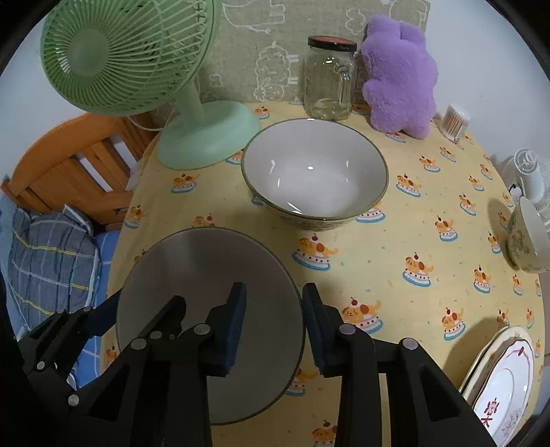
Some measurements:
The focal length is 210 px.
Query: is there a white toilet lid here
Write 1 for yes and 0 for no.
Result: 0
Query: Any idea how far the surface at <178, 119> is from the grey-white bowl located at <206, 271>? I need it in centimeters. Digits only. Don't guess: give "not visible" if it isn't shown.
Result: 29.6
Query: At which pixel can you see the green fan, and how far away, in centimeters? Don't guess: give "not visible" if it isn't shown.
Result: <172, 89>, 15.7 cm
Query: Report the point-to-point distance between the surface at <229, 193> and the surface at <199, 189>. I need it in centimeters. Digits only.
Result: 4.1
